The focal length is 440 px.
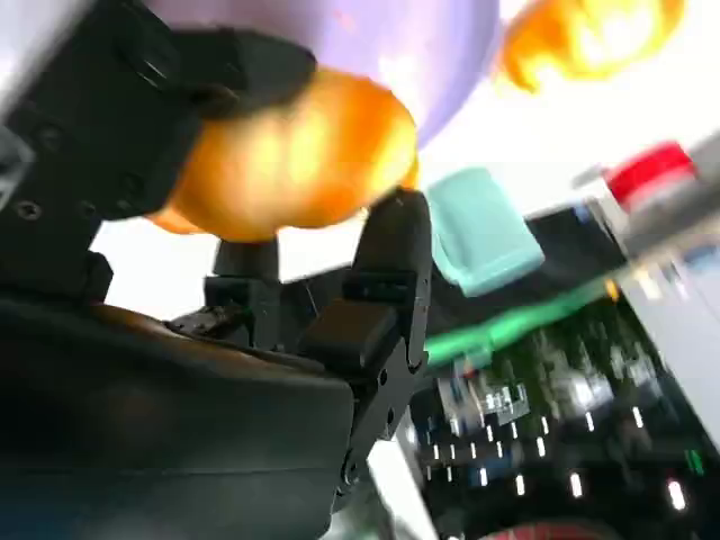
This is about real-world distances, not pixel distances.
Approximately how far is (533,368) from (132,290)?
14.871ft

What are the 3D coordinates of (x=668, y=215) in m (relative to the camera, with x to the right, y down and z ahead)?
(1.204, -0.229, 1.705)

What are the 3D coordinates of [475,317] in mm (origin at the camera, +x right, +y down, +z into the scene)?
(225, 86, 867)

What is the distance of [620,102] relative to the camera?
1.298 ft

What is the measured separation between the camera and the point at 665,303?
2.42 meters

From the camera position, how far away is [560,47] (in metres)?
0.23

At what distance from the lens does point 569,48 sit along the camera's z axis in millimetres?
225

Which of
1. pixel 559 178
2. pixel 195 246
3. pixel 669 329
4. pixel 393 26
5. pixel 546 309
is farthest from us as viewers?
pixel 669 329

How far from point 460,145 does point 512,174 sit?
0.13 meters

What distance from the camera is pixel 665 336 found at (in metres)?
2.49

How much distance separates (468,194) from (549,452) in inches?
183.72

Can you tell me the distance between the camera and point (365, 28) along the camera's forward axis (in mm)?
198

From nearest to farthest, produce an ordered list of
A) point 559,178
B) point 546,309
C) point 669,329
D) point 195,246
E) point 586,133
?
point 195,246 → point 586,133 → point 559,178 → point 546,309 → point 669,329

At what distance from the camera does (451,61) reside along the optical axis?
228 millimetres

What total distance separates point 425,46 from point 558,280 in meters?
0.80

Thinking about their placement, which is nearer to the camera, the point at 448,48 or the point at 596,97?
the point at 448,48

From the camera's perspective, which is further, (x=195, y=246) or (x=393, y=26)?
(x=195, y=246)

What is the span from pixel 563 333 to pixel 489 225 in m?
4.33

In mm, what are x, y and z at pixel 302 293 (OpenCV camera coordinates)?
(-108, 35, 821)

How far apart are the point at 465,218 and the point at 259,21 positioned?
0.811 feet

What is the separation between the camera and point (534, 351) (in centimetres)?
435.4

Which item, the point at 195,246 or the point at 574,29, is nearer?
the point at 574,29

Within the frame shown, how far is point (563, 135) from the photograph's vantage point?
0.41m
